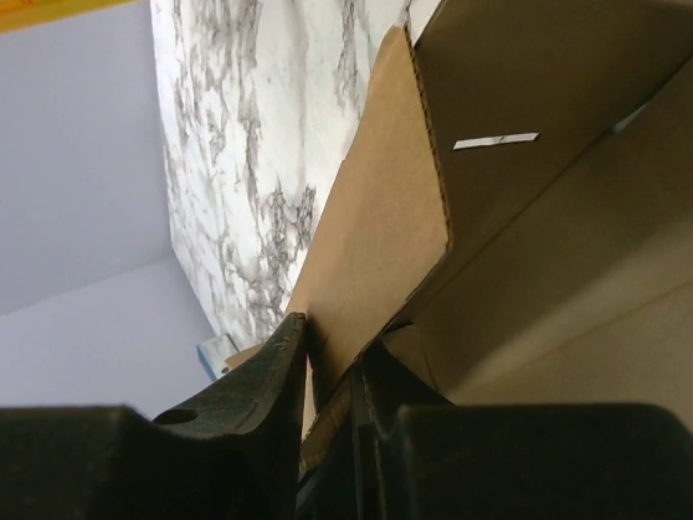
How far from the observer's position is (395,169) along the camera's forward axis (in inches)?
3.56

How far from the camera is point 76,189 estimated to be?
26.45 inches

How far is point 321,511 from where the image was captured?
8.73 inches

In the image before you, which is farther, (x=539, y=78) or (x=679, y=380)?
(x=679, y=380)

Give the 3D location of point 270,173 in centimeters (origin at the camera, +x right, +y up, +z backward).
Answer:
(-6.1, 6.9, -39.0)

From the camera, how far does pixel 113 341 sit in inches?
32.27

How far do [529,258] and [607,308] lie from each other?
3.4 centimetres

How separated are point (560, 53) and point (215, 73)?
0.365 m

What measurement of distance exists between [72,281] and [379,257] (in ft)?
2.869

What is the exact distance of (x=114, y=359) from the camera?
2.642 ft

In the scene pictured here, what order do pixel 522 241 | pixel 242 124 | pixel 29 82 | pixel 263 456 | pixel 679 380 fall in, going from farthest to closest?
pixel 29 82, pixel 242 124, pixel 522 241, pixel 679 380, pixel 263 456

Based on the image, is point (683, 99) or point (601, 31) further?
point (683, 99)

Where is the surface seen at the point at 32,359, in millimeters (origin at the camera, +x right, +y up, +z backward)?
(-502, -159, -773)

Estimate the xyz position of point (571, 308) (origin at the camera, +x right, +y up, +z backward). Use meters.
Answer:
(0.083, -0.018, -0.178)

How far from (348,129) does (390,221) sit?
0.194m

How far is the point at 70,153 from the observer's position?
618 millimetres

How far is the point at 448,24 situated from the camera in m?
0.092

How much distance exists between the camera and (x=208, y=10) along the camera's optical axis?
1.254ft

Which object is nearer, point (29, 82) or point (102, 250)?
point (29, 82)

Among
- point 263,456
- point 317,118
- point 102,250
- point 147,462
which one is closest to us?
point 147,462

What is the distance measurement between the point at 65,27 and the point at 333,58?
0.383 m

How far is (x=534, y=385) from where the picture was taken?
0.205 meters

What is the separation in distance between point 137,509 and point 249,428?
30mm
